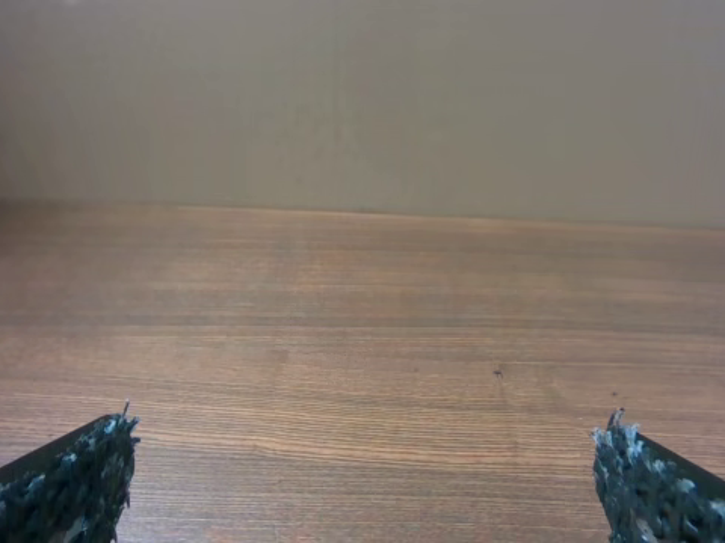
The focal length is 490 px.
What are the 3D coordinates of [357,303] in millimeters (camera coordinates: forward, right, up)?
(444, -4, -29)

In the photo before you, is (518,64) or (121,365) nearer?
(121,365)

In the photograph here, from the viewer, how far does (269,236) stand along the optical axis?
1.841 ft

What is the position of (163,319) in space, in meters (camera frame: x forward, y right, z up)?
(0.420, -0.169, -0.041)

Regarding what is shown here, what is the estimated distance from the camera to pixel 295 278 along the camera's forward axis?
48.2 cm

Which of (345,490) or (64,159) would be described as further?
(64,159)

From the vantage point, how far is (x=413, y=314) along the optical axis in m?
0.431

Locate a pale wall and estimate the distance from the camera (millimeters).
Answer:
[417, 104], 557 millimeters

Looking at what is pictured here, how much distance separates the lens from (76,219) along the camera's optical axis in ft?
1.938

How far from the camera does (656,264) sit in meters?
0.513

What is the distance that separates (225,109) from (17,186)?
0.310 meters

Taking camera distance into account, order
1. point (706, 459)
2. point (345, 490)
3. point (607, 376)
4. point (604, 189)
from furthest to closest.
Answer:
point (604, 189) > point (607, 376) > point (706, 459) > point (345, 490)

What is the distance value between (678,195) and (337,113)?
42.5 cm

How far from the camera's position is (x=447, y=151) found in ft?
1.907

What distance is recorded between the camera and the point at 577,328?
0.416 m

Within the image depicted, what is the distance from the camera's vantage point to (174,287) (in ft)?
1.519

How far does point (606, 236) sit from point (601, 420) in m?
0.313

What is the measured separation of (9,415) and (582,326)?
0.435 meters
